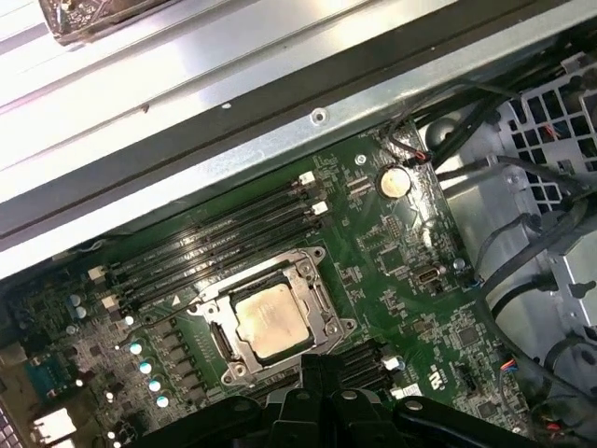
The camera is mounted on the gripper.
So how far away from us is the surface at (x=297, y=390) in this picture?
11.7cm

From where this photo was taken, how far away is the surface at (x=255, y=353)?
25.8cm

How far are the surface at (x=287, y=51) and the surface at (x=419, y=40) from each other?
19.3cm

Check if the surface at (x=419, y=40) is closer to camera than the surface at (x=287, y=51).
yep

Compute the depth of the surface at (x=465, y=245) in camera coordinates.
25.8cm

